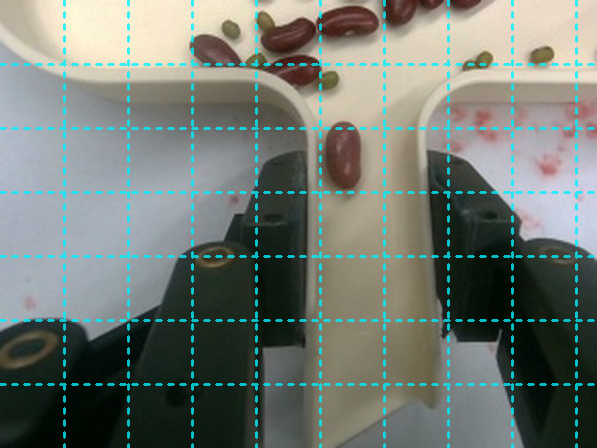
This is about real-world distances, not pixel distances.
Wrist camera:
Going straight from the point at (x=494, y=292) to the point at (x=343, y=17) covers 2.8 inches.
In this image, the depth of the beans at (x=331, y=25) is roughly 4.1 inches.
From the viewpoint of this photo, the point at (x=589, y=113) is 4.4 inches away.
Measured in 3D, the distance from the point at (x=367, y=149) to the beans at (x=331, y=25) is 1.2 inches.
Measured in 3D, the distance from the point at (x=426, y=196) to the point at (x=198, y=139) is 2.5 inches.
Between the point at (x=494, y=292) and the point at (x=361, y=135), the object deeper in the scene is the point at (x=361, y=135).
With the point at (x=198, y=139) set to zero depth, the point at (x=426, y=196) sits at -1.3 inches.
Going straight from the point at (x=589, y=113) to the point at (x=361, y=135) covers 2.6 inches.
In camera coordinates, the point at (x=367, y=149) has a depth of 4.1 inches.
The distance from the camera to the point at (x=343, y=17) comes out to 4.1 inches.
